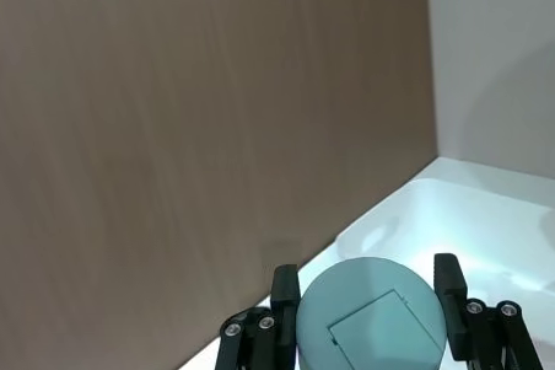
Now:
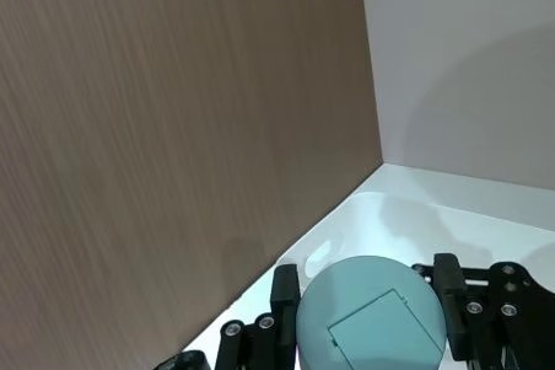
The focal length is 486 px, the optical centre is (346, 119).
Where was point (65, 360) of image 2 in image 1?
[142, 310]
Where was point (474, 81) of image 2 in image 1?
[538, 77]
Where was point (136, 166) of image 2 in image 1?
[212, 137]
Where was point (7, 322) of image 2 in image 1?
[97, 268]
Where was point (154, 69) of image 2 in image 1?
[232, 47]
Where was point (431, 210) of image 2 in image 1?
[490, 199]
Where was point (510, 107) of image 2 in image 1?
out of view
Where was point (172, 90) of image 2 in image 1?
[247, 68]
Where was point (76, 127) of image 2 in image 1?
[163, 96]
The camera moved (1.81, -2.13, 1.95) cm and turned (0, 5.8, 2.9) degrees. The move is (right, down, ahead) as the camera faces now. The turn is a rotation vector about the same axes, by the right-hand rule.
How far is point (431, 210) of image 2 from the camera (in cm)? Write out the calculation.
In image 1: (490, 199)
Lens distortion: small
With the camera's turn undone = (490, 199) rotated by (0, -5.8, -2.9) degrees = (442, 191)
Parallax in y = 191 − 210 = -19 px
Pixels from centre = 191 − 119 = 72 px
Depth = (focal length × move down − pixels from centre × move ahead) / parallax = (486 × (-2.13) − 72 × 1.95) / (-19) = (-1035.18 − 140.4) / (-19) = -1175.58 / (-19) = 61.9 cm
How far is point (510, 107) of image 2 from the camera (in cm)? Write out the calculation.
In image 1: out of view, so can't triangulate
Estimated depth ≈ 79.3 cm
